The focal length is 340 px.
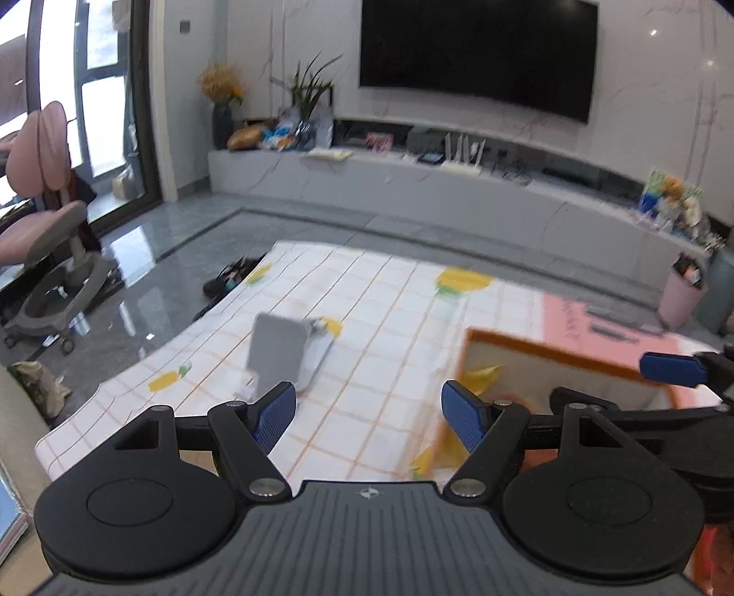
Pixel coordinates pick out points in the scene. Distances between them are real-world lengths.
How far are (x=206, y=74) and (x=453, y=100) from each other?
1513mm

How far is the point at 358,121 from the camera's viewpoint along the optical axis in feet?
5.81

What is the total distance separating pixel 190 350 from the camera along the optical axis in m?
0.39

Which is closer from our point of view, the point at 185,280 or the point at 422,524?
the point at 422,524

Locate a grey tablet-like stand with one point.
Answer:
(285, 353)

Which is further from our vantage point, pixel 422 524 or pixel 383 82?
pixel 383 82

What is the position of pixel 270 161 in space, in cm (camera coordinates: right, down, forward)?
(-56.5, -84.1, 181.0)

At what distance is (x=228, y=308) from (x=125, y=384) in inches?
7.51

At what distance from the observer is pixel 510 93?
129.1cm

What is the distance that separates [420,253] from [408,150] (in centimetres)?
69.8

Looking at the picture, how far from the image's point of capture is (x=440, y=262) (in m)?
1.40

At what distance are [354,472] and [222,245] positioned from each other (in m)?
1.43

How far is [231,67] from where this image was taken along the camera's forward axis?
1.71 m

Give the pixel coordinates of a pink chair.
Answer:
(34,233)

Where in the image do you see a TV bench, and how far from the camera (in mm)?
[413,183], 1593 mm

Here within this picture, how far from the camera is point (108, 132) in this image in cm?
201.8

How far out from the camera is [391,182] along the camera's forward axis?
163.8 centimetres

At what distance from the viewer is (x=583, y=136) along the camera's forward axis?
4.330 feet

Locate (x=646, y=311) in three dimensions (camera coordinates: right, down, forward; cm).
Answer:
(126.8, 2.0, 118.0)

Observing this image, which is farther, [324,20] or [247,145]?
[247,145]
